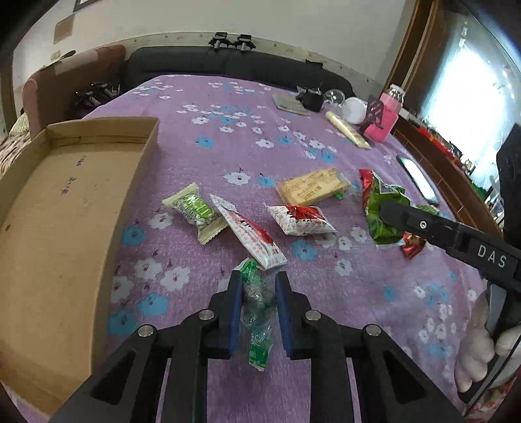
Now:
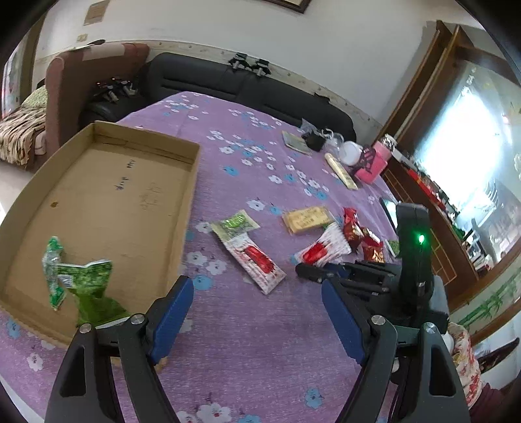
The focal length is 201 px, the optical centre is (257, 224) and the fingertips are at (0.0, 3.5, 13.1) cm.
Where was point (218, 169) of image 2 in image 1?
[188, 143]
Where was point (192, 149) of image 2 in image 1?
[147, 126]
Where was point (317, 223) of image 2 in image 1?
[326, 191]
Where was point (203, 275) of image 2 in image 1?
[155, 294]
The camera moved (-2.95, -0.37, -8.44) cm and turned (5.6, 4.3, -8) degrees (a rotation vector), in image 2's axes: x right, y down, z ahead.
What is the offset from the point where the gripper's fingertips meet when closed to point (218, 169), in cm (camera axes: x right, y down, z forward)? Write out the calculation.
In image 1: (188, 143)
Lens distortion: too large to triangulate
Estimated depth ≈ 32.2 cm
Right of the camera ≈ -6.5 cm
Down from the camera ≈ -9.2 cm
Offset = (right, down, depth) - fingertips = (-6.5, -9.2, 32.2) - (0.0, 3.5, 13.1) = (-6.5, -12.7, 19.1) cm
If I closed now, would that point be between the fingertips? no
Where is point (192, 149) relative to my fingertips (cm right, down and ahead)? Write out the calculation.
In image 1: (147, 126)
Lens distortion: too large to triangulate
Estimated depth ≈ 28.4 cm
Right of the camera ≈ -10.1 cm
Down from the camera ≈ -11.5 cm
Offset = (right, down, depth) - fingertips = (-10.1, -11.5, 28.4) - (0.0, 3.5, 13.1) = (-10.1, -15.0, 15.3) cm
If I closed now, would that point be between the fingertips? no
